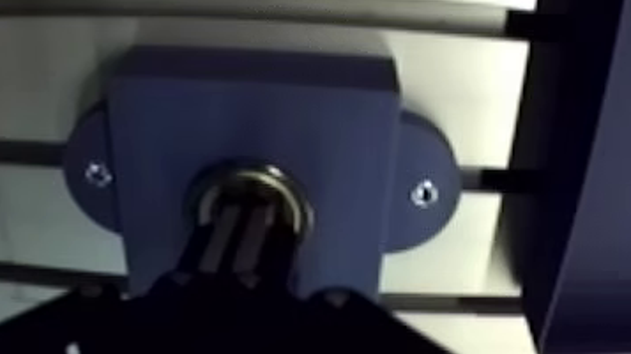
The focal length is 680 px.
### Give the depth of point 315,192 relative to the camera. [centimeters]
roughly 17.7 cm

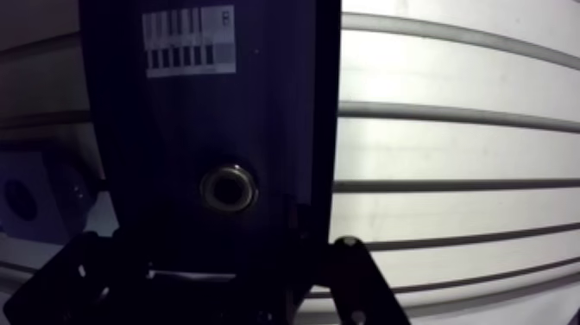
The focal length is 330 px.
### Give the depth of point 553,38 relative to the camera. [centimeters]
roughly 15.6 cm

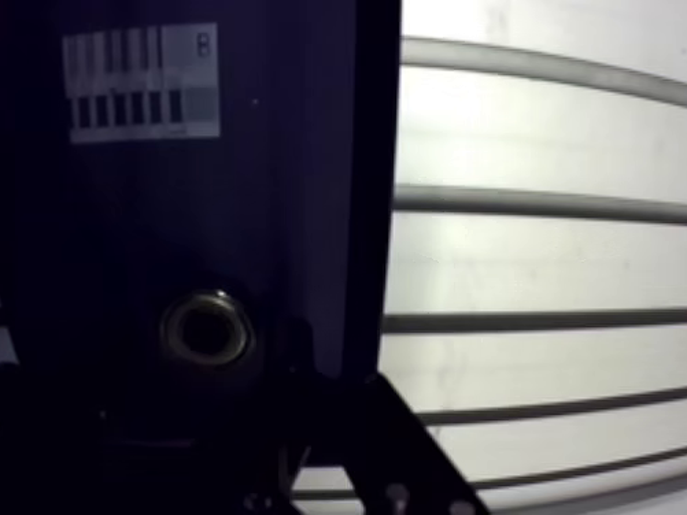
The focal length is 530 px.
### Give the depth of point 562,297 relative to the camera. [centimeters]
roughly 20.1 cm

